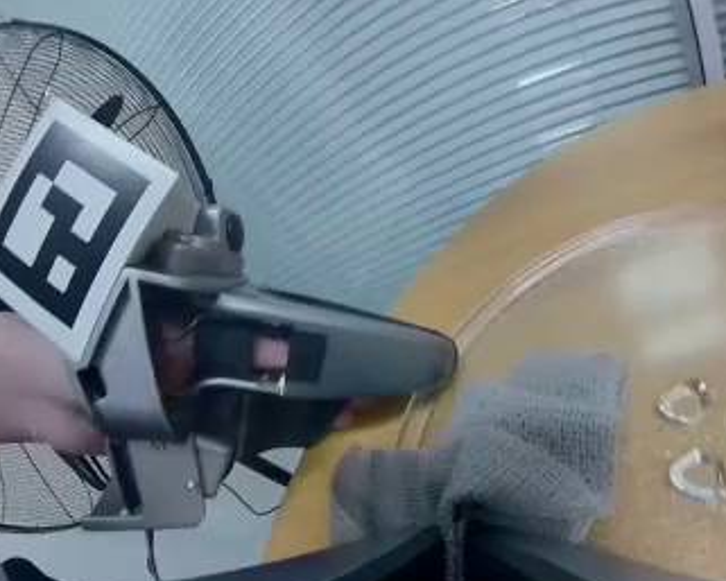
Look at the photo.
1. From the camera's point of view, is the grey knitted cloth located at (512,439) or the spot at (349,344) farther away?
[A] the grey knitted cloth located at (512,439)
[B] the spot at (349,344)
B
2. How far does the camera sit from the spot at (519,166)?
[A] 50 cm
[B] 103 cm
A
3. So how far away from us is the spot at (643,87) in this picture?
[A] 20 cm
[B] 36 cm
B
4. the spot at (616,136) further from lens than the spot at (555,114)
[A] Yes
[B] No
B
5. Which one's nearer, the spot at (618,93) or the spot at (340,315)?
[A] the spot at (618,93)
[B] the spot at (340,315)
B
